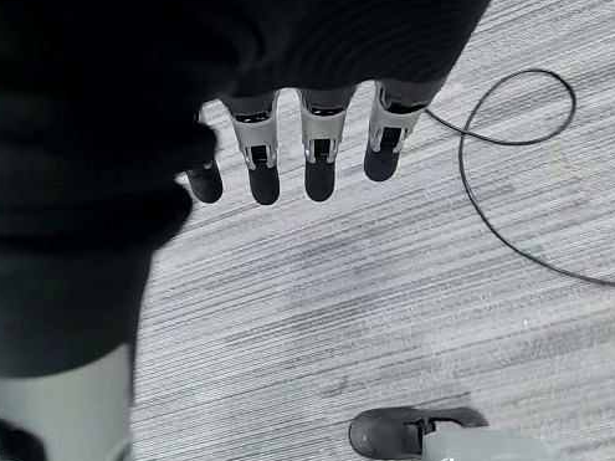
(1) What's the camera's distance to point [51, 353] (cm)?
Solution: 5.2 centimeters
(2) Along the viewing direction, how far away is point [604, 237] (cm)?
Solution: 59.3 centimeters
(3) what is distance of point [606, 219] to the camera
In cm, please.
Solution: 60.4 centimeters
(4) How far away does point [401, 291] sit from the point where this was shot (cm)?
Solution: 60.5 centimeters
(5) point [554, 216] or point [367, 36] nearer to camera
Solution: Point [367, 36]
